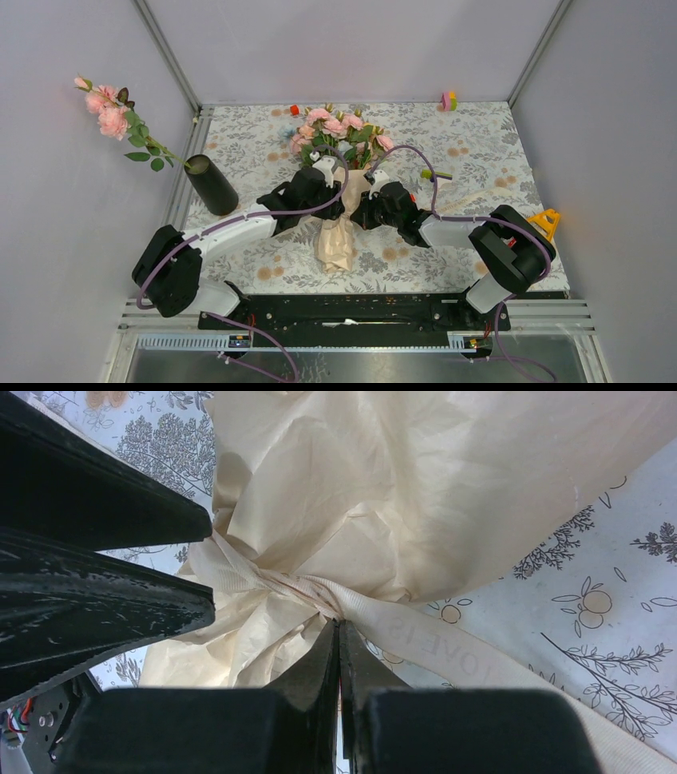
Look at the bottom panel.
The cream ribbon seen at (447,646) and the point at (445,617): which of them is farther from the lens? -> the point at (445,617)
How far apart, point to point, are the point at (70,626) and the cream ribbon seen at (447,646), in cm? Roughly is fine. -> approx. 13 cm
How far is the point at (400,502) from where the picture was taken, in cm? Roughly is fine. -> approx. 13 cm
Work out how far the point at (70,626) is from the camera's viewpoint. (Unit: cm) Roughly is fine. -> approx. 9 cm
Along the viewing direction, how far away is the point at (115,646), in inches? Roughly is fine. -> approx. 4 in
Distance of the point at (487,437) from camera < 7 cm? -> no
